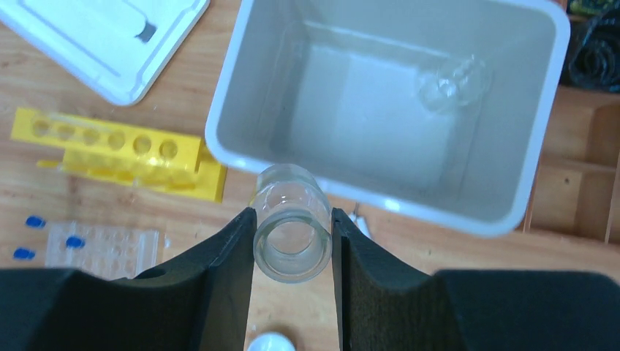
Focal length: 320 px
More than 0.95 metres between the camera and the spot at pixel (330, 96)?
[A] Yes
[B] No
[B]
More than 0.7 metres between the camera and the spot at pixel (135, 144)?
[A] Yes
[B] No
[B]
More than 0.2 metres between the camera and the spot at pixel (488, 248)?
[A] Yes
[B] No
[A]
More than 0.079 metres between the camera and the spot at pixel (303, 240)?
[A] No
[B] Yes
[B]
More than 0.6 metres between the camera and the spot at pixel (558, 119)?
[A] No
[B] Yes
[A]
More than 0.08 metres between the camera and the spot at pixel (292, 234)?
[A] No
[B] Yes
[B]
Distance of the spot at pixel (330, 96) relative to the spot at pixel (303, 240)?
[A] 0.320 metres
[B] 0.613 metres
[A]
